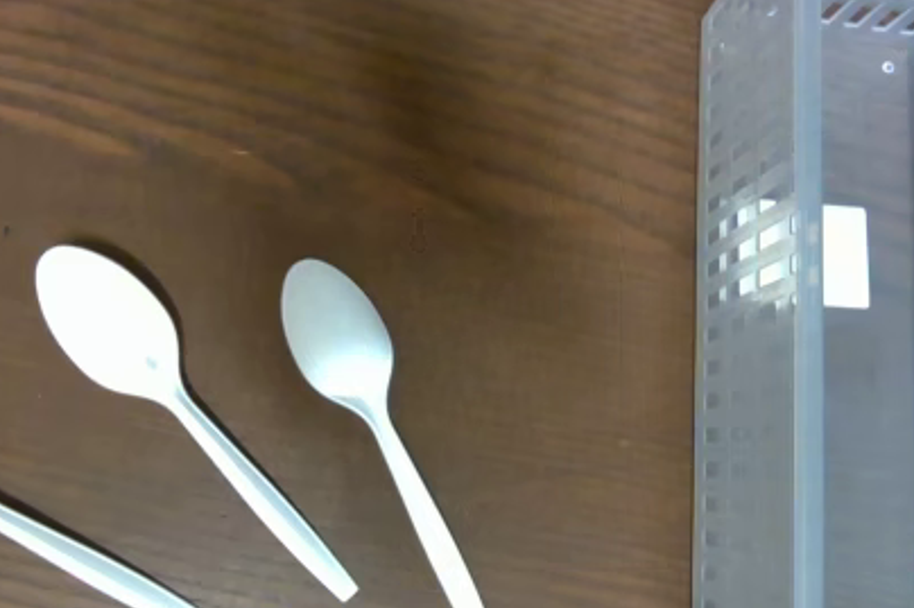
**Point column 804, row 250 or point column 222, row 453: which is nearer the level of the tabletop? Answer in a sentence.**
Point column 222, row 453 is lower.

